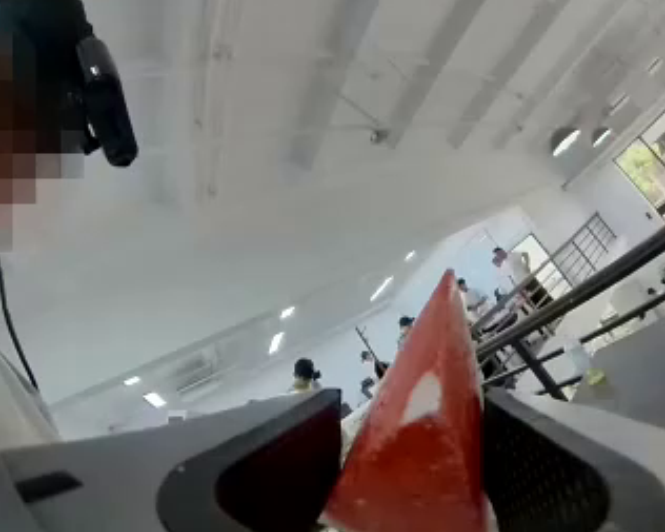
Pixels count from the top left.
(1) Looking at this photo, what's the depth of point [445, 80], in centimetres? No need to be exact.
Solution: 345 cm.
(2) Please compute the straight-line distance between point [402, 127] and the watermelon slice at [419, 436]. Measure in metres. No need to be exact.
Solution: 4.21 m.
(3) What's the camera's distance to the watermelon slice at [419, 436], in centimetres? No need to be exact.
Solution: 7 cm.
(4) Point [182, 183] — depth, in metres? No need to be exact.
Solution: 2.75 m.
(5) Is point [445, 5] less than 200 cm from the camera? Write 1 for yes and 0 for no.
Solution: 0
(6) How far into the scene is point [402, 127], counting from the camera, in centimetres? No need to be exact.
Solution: 377 cm.
